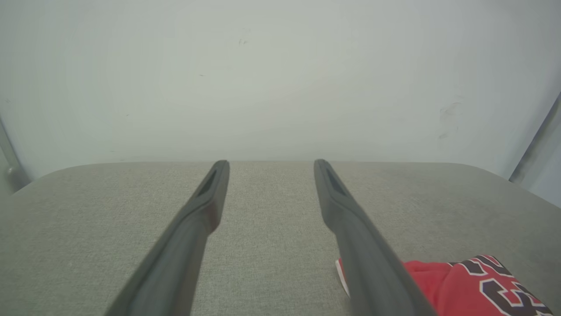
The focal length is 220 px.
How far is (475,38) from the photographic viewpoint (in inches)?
25.77

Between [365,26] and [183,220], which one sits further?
[365,26]

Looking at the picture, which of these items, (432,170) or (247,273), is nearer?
(247,273)

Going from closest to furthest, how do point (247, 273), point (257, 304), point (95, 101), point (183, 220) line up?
point (183, 220), point (257, 304), point (247, 273), point (95, 101)

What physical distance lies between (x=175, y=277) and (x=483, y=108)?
42.48 inches

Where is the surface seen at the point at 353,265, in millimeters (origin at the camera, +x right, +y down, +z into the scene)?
(22, 34, 63)

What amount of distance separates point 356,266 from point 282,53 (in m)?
0.605

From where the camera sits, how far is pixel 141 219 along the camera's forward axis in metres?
0.295

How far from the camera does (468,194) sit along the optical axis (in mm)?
431

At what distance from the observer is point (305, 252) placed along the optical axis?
0.267 m

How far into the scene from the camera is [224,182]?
0.095 metres

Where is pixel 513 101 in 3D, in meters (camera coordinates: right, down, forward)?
(0.899, -0.190, 0.783)

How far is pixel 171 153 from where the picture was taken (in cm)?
65.5

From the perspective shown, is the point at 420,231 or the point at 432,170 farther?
the point at 432,170

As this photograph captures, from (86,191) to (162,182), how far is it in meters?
0.117

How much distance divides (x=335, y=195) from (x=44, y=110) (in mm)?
821

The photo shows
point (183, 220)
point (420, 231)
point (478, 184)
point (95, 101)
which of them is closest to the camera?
point (183, 220)

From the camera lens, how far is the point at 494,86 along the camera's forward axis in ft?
2.426

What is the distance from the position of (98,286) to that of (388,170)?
1.752 ft

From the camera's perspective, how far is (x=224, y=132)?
2.136 ft

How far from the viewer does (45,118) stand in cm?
56.2

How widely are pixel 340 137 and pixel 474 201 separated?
1.277ft

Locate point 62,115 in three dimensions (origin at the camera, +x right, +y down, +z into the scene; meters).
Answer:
(-0.597, -0.099, 0.566)
